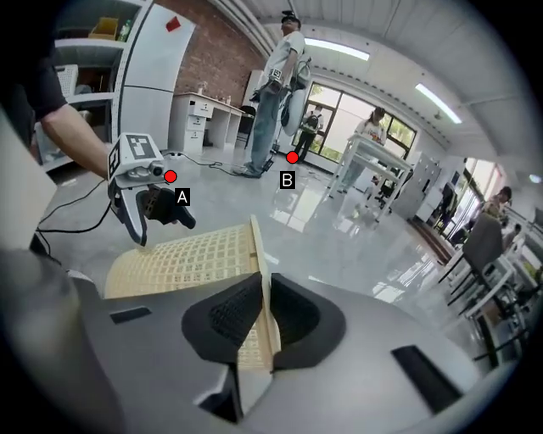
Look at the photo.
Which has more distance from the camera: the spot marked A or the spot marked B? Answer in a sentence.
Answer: The spot marked B is more distant.
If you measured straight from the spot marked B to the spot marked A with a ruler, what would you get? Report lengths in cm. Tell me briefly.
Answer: Looks like 358.8 centimetres.
